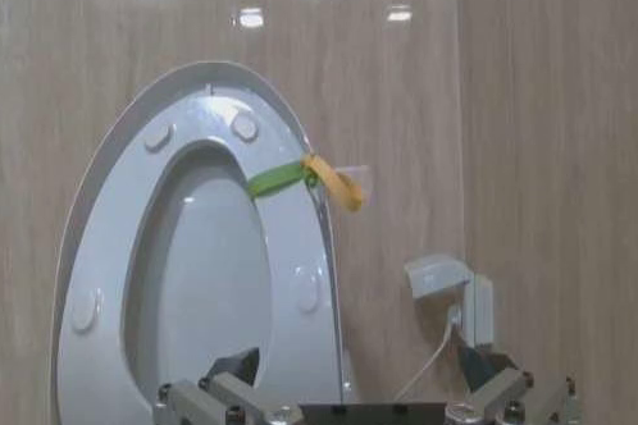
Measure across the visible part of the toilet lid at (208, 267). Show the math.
Real span ≈ 37.7 cm
Edges: (56, 281), (332, 257)
Span in the image = √((332 − 56)² + (281 − 257)²) = 277 px
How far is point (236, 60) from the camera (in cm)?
89.1
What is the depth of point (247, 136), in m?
0.608
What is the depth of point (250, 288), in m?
0.621
